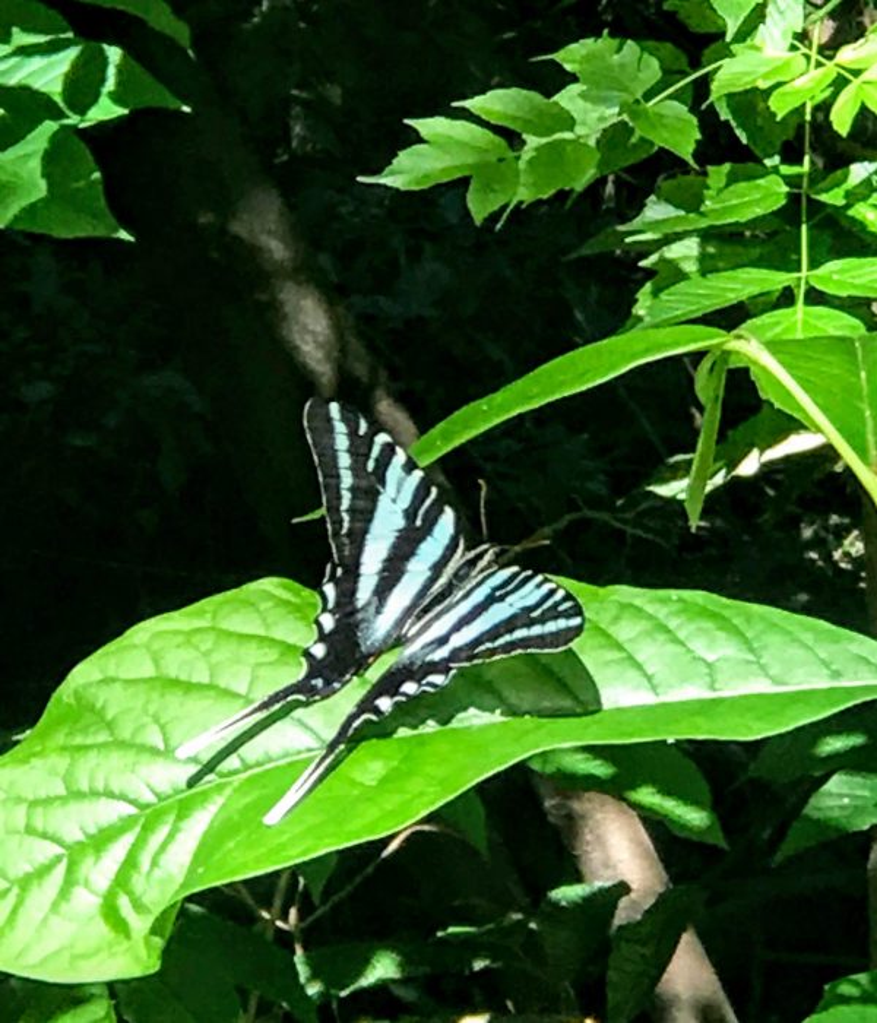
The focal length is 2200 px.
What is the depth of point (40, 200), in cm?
44.5
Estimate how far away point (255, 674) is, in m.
0.32
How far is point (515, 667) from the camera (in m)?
0.32
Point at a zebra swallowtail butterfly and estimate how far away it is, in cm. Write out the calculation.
Pixel: (399, 589)
Endpoints: (279, 820), (420, 469)
Apparent size = √((420 - 279)² + (820 - 469)²) = 378 px
Actual size ≈ 6.1 cm
Distance = focal length · actual size / apparent size = 2200 · 6.1 / 378 = 35.5 cm
